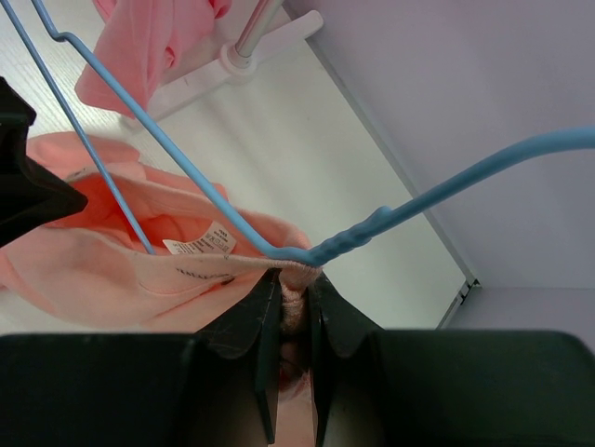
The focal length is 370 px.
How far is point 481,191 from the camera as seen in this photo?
62.9 centimetres

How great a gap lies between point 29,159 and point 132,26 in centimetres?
16.0

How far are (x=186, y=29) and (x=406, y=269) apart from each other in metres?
0.509

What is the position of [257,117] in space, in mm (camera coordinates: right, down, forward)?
(-56, -157, 553)

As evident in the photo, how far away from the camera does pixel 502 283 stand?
28.70 inches

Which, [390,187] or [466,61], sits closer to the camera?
[466,61]

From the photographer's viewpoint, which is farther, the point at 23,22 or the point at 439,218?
the point at 439,218

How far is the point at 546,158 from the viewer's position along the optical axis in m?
0.526

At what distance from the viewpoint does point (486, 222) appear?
2.173 feet

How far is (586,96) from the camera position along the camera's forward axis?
44.8 centimetres

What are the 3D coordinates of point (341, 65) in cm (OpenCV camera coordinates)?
(8.4, -27.7, 64.7)

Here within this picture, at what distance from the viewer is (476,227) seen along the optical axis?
26.99 inches

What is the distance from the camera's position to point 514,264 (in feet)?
2.231

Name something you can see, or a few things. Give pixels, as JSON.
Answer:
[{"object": "light-blue hanger", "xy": [308, 253]}]

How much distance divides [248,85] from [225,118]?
7.1cm

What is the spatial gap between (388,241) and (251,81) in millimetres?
350

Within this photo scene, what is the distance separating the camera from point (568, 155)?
1.653ft

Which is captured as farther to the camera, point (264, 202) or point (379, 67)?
point (379, 67)
